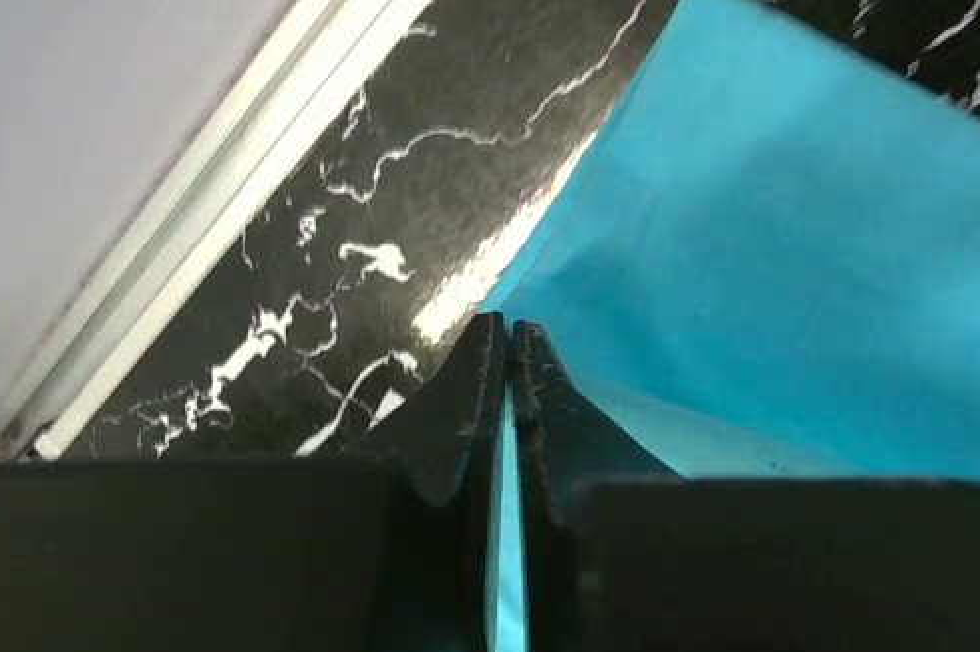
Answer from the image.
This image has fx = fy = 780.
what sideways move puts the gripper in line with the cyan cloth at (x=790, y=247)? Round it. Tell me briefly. About 0.06 m right, I think.
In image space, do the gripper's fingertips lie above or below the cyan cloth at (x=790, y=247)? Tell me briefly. In the picture, the gripper's fingertips are below the cyan cloth at (x=790, y=247).
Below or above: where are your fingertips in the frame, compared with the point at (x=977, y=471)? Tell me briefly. The fingertips appear above the point at (x=977, y=471) in the frame.
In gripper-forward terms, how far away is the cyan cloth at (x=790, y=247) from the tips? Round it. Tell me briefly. 0.03 m in the pointing direction.
